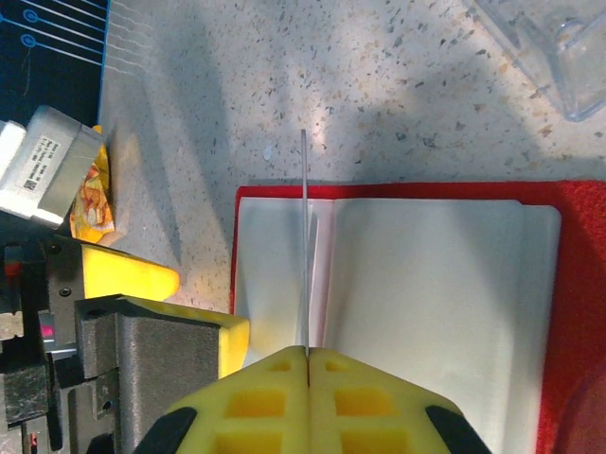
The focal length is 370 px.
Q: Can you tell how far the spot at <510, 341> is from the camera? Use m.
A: It's about 0.095 m away.
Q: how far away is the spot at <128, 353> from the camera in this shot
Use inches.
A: Roughly 4.7 in.
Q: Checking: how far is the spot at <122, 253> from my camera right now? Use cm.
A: Roughly 24.1 cm.
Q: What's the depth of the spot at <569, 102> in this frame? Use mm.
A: The spot at <569, 102> sits about 90 mm away.
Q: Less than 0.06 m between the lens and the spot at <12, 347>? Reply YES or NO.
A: NO
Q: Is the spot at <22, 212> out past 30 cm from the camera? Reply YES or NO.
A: NO
